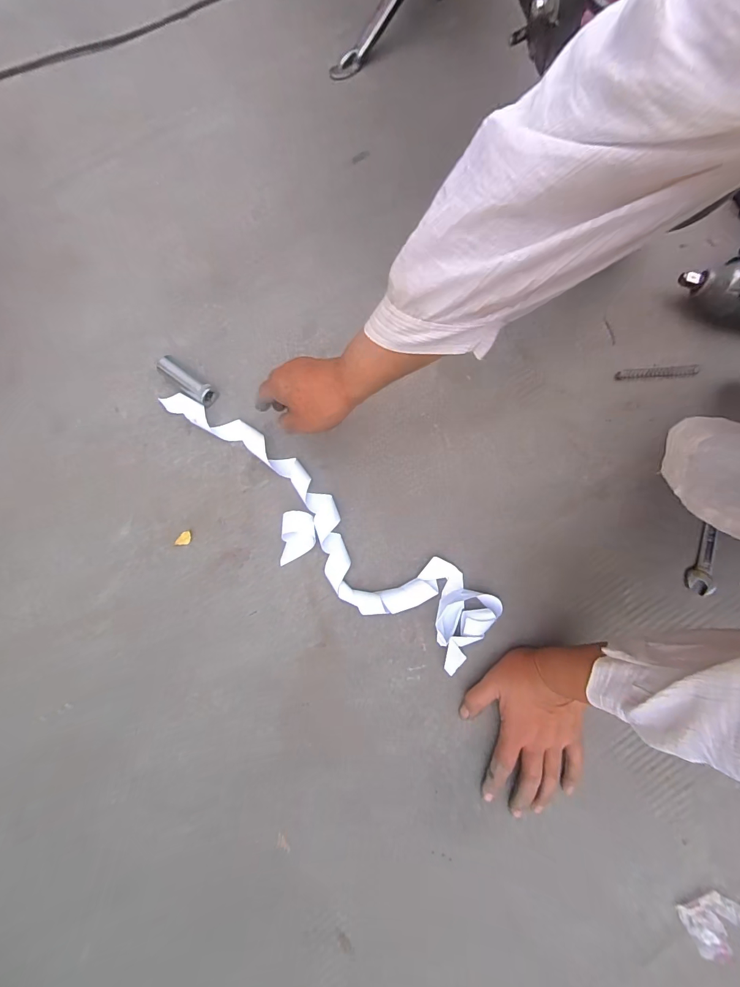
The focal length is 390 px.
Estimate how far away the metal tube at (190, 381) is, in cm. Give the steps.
Edge pixels: (157, 362), (213, 401)
Physical span ≈ 8.8 cm
Span in pixels = √((213 − 157)² + (401 − 362)²) = 68 px
Depth = focal length × physical span / span in pixels = 390 × 8.8 / 68 = 50.5 cm
